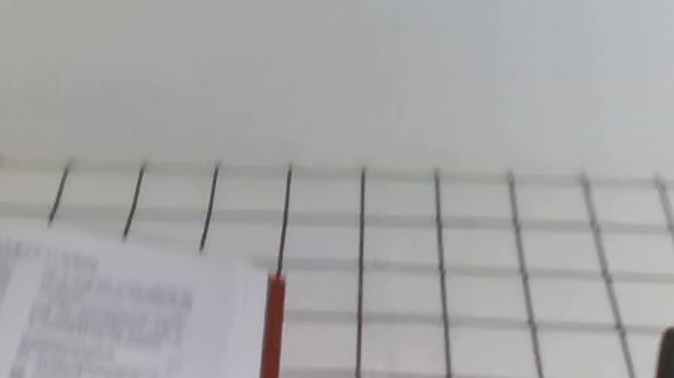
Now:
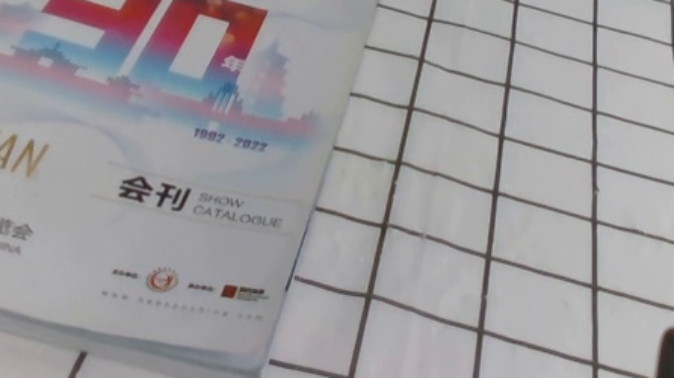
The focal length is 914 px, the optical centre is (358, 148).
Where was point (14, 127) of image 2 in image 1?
out of view
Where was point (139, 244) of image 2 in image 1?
out of view
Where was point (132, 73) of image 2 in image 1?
out of view
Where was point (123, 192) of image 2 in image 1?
out of view
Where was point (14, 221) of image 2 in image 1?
out of view
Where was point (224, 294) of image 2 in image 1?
out of view
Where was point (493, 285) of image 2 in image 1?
out of view
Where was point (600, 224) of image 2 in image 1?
out of view
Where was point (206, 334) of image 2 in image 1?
out of view
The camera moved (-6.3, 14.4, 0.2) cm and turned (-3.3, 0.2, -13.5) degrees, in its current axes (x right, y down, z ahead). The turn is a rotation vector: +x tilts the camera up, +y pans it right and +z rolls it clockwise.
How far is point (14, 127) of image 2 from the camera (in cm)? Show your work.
Match in image 1: out of view, so can't triangulate
Depth ≈ 39.2 cm
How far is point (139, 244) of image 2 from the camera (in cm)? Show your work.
Match in image 1: out of view, so can't triangulate
Depth ≈ 36.3 cm
